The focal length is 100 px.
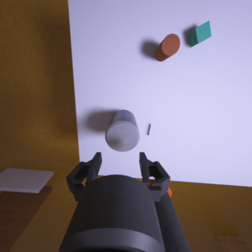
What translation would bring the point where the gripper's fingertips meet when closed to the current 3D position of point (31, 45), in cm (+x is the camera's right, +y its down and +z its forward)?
(-71.5, -66.9, 62.1)

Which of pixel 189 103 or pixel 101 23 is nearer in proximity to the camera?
pixel 101 23

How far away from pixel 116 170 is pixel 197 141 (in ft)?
0.977

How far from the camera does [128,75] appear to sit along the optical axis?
0.272 metres

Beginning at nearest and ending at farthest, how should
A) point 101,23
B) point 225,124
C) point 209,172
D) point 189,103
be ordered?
point 101,23 → point 189,103 → point 225,124 → point 209,172

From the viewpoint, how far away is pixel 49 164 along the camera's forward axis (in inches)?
47.78

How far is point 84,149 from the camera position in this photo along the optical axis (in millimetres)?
356

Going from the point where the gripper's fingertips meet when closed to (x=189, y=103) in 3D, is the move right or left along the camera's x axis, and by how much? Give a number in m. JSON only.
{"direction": "right", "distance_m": 0.192}

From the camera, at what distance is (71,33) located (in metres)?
0.240

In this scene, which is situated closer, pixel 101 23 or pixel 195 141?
pixel 101 23

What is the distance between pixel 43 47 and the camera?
798 millimetres

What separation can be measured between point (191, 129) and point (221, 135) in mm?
105

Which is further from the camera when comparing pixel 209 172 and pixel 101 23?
pixel 209 172

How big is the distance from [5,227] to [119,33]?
172.2 centimetres

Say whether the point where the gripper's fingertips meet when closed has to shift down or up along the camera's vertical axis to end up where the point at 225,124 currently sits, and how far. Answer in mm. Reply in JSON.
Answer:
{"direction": "up", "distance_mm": 56}

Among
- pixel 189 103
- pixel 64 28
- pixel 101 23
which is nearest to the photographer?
pixel 101 23

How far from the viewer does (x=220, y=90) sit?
28.6 centimetres

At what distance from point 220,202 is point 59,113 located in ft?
7.759

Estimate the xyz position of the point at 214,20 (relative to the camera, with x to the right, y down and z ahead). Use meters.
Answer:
(0.198, -0.237, 0.231)

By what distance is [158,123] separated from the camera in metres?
0.322

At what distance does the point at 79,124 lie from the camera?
32.2 cm

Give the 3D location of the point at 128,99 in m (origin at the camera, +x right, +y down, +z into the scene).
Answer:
(0.007, -0.076, 0.294)

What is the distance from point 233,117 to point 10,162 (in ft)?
6.384

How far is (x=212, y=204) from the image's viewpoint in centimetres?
148.6

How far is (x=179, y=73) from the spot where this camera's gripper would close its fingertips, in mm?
261

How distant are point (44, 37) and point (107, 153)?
102.1 centimetres

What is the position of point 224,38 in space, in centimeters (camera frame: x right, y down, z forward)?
(23.2, -20.6, 24.4)
